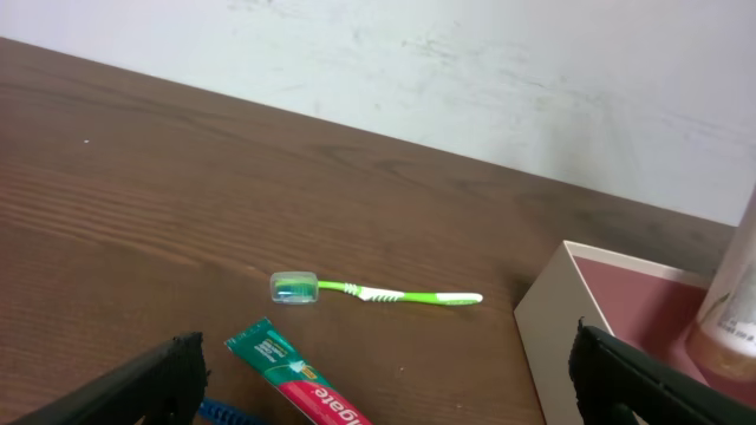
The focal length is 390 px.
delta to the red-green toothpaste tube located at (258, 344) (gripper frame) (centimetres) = left by 8.3; down by 12.0; forward by 12.2
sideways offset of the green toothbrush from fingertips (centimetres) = left by 6.8
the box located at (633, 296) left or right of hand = right
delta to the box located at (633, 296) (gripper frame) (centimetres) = right by 22.6; down by 14.4; forward by 20.3
